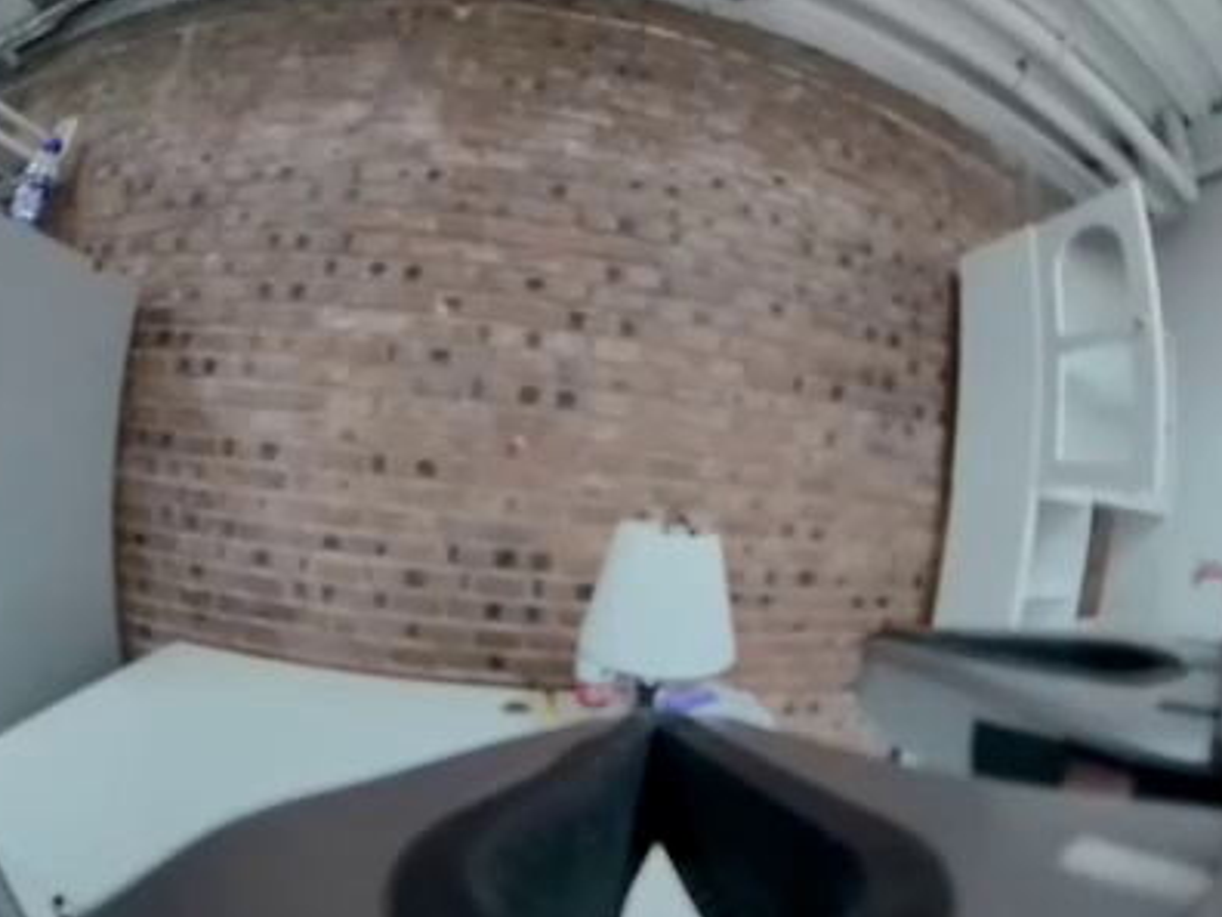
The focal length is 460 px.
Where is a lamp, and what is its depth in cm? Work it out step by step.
Position in the image: (661, 619)
Endpoints: (587, 612), (729, 612)
Size in the image = 729 - 587 = 142 px
True size ≈ 18.7 cm
Depth = focal length × true size / size in the image = 460 × 18.7 / 142 = 60.6 cm
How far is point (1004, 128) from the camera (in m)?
1.152
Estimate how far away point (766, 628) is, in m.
1.081
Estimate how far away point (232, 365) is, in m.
0.805
